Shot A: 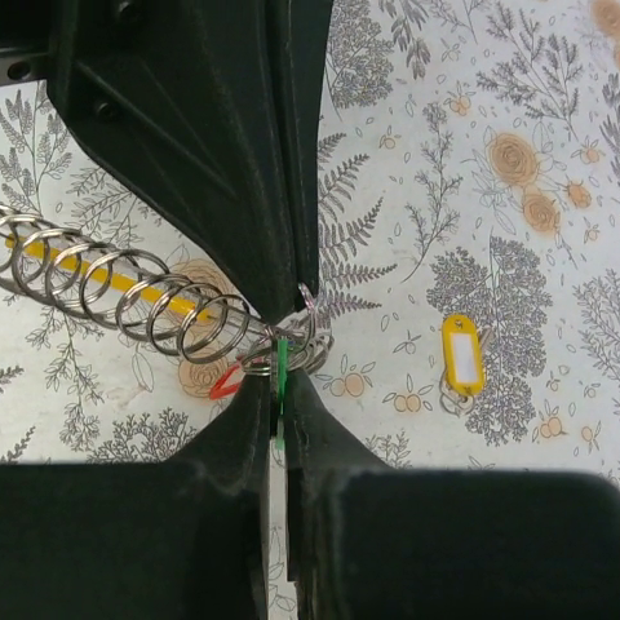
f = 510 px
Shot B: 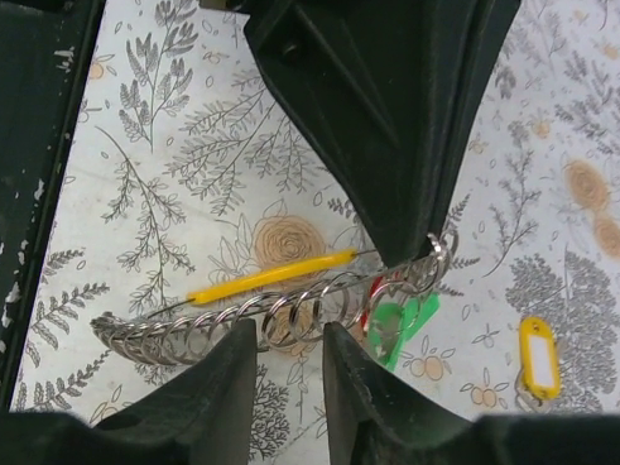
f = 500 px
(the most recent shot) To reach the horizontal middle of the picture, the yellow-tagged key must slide left.
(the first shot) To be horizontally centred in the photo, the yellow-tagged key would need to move left.
